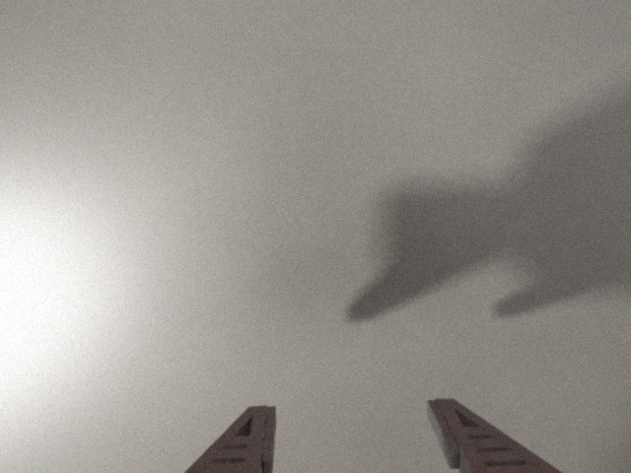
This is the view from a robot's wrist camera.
* **the tray at [313, 230] ↔ point [362, 269] distance:** 1.8 centimetres
* **the tray at [313, 230] camera distance:** 14.0 centimetres
* **camera depth of point [377, 244]:** 14.2 centimetres
* **range to point [449, 326]:** 14.8 centimetres
* **point [430, 141] depth estimate:** 13.5 centimetres
* **sensor-to-point [362, 269] distance:** 14.3 centimetres
* **sensor-to-point [114, 295] distance:** 14.3 centimetres
